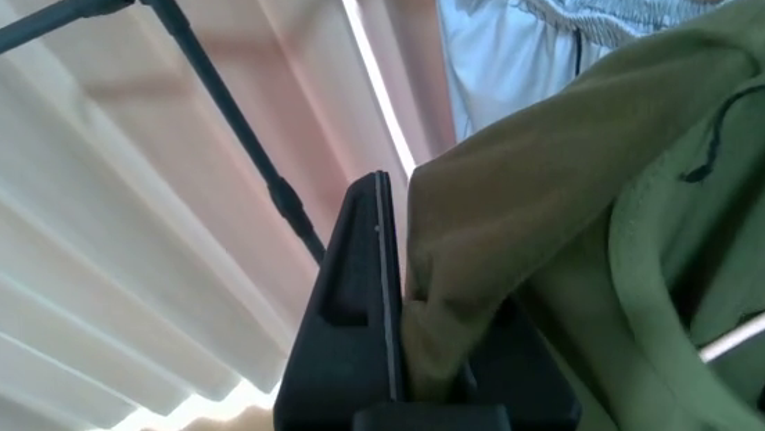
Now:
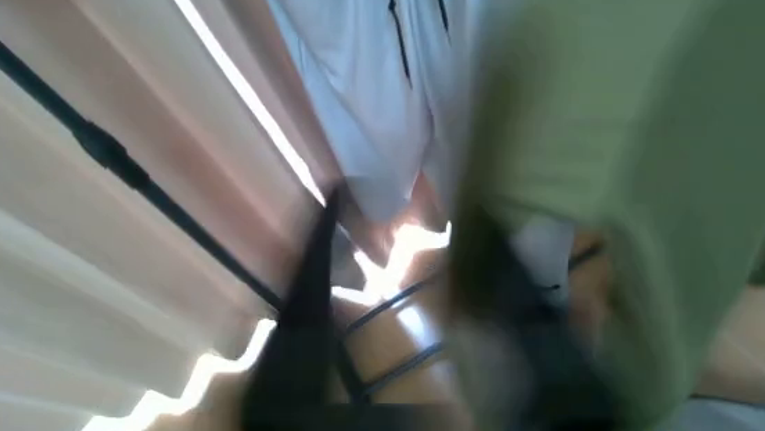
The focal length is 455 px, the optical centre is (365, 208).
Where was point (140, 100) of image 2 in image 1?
[317, 151]
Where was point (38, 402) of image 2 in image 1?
[158, 361]
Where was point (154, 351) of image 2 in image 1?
[257, 348]
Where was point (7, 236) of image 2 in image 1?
[183, 231]
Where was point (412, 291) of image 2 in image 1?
hidden
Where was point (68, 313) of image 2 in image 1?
[204, 300]
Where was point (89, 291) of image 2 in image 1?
[225, 288]
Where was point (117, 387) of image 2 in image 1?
[218, 368]
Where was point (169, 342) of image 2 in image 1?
[271, 345]
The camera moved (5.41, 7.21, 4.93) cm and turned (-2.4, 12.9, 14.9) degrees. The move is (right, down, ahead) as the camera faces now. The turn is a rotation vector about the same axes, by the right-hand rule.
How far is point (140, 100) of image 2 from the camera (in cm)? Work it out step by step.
Match in image 1: (317, 151)
Lens distortion: small
Without the rotation = (317, 151) rotated by (2.4, -12.9, -14.9) degrees = (193, 157)
Shift in y = 157 - 100 = 57 px
Pixels from centre = 157 - 208 = -51 px
Depth = (focal length * move down - pixels from centre * move ahead) / shift = (455 * 7.21 - (-51) * 4.93) / 57 = (3280.55 - (-251.43)) / 57 = 3531.98 / 57 = 62.0 cm
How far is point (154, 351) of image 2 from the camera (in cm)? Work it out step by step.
Match in image 1: (257, 348)
Lens distortion: small
Without the rotation = (257, 348) rotated by (2.4, -12.9, -14.9) degrees = (186, 375)
Shift in x = 186 - 154 = 32 px
Pixels from centre = 186 - 365 = -179 px
Depth = (focal length * move right - pixels from centre * move ahead) / shift = (455 * 5.41 - (-179) * 4.93) / 32 = (2461.55 - (-882.47)) / 32 = 3344.02 / 32 = 104.5 cm
